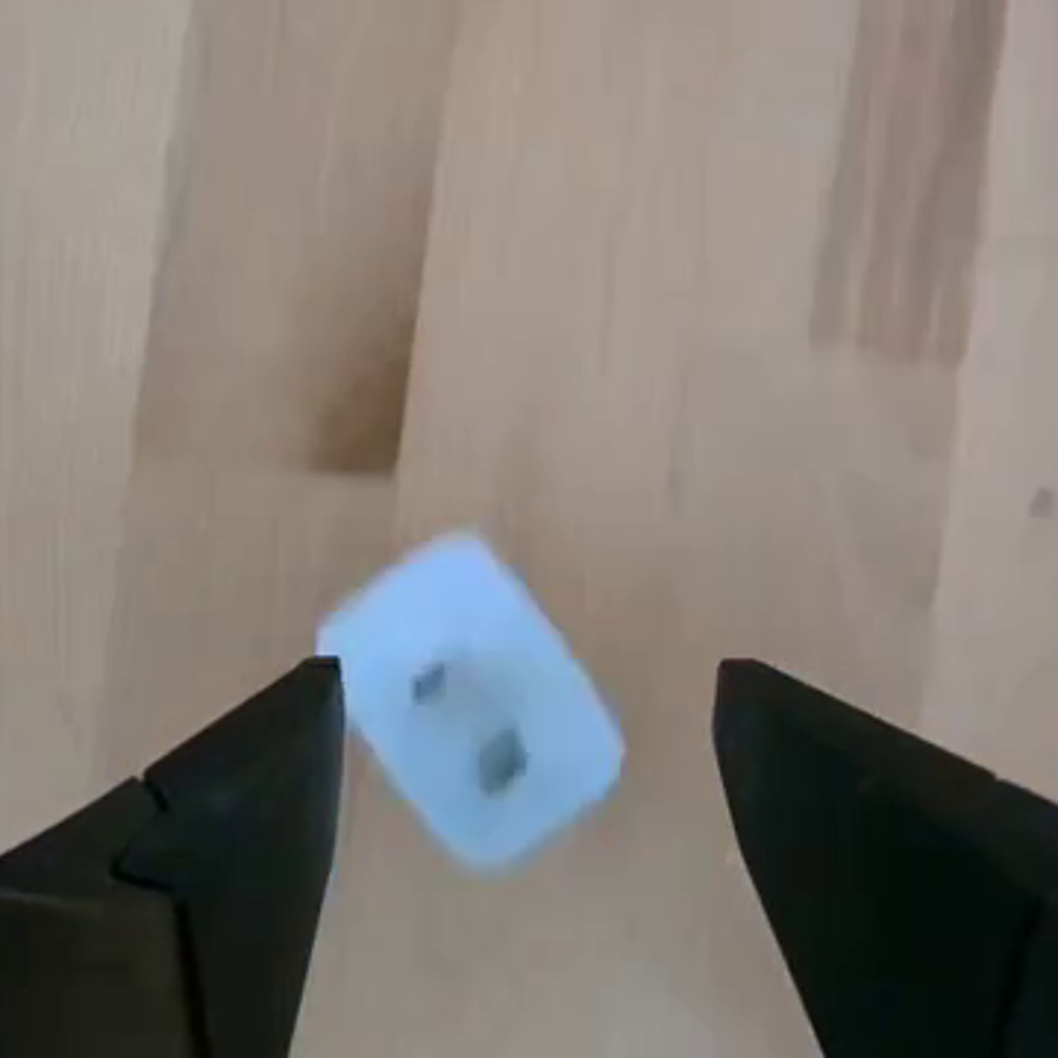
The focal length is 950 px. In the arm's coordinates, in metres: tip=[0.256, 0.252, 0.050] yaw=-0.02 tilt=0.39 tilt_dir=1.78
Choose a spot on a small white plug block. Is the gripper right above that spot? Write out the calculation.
Small white plug block: pixel (471, 709)
Where the gripper would land: (522, 647)
Gap right in the image ≈ -0.009 m
Gap up in the image ≈ -0.010 m
Image right, in the arm's axes = (cos(yaw), sin(yaw)) = (cos(-0.02), sin(-0.02)) = (1.000, -0.020)
Image up, in the arm's axes = (-sin(yaw), cos(yaw)) = (0.020, 1.000)
Move = gap right × image right + gap up × image up = -0.009 × (1.000, -0.020) + (-0.010) × (0.020, 1.000) = (-0.009, -0.010) m
Target = tip + move = (0.256, 0.252) + (-0.009, -0.010) = (0.247, 0.242) m
Distance to move = √((-0.009)² + (-0.010)²) = 0.013 m
Lined up (within 0.02 m)? 0.013 < 0.02, so yes
